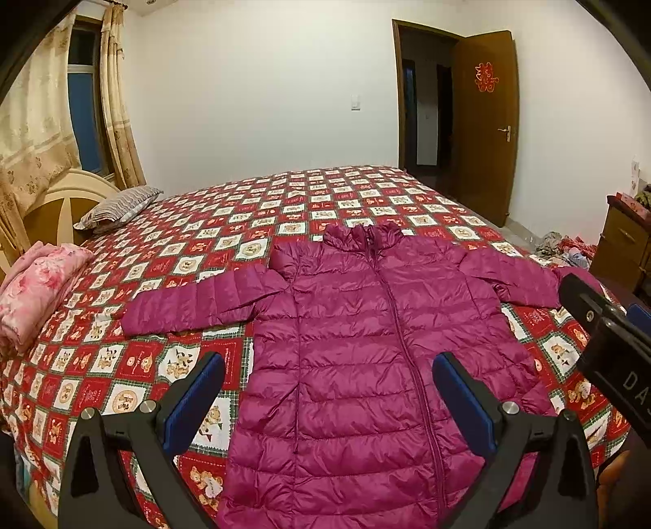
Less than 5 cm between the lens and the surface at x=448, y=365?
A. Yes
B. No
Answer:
B
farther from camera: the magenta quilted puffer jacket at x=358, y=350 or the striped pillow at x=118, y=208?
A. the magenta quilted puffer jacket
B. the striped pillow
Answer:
B
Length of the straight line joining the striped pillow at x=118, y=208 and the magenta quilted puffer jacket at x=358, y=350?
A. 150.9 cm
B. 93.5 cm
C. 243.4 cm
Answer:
A
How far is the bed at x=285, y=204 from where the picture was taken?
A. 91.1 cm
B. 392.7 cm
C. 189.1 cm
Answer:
A
